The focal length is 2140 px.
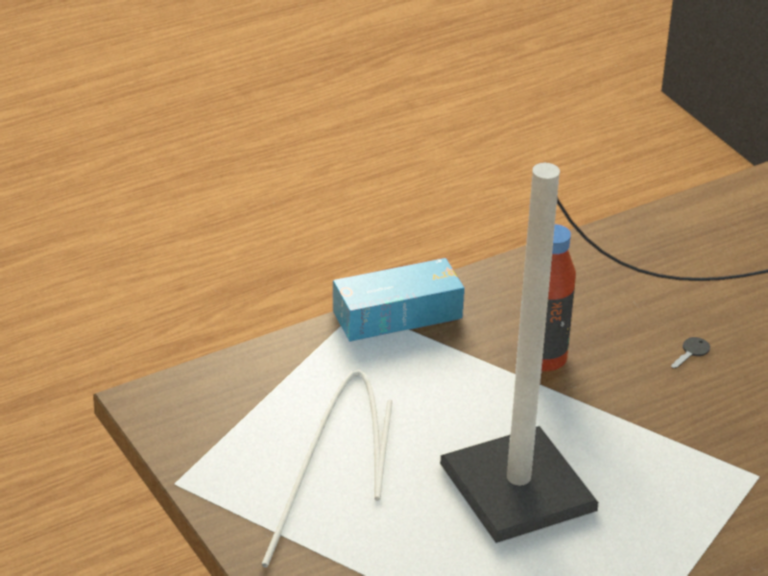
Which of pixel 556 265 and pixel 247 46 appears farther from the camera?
pixel 247 46

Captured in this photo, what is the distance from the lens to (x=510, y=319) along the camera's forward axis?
2159 mm

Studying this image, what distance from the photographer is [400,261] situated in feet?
12.092

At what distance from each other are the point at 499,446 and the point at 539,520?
0.329 feet

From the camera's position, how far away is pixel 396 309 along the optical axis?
2.117m

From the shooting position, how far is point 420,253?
3704 millimetres

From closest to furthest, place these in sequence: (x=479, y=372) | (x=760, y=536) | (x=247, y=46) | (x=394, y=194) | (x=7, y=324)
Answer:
(x=760, y=536) → (x=479, y=372) → (x=7, y=324) → (x=394, y=194) → (x=247, y=46)

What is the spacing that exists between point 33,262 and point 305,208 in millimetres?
493

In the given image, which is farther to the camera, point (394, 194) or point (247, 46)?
point (247, 46)

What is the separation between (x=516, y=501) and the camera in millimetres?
1927

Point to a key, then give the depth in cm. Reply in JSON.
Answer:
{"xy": [692, 349], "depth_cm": 212.4}

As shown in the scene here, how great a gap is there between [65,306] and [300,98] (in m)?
0.750

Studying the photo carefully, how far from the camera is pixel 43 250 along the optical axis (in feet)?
12.088

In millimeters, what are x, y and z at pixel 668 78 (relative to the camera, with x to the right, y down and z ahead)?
(545, -402, 4093)

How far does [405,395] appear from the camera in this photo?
206.1 cm

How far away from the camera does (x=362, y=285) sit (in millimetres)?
2130

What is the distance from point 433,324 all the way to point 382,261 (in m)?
1.541

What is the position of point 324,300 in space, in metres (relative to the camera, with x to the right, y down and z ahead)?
(-0.101, 0.020, 3.596)
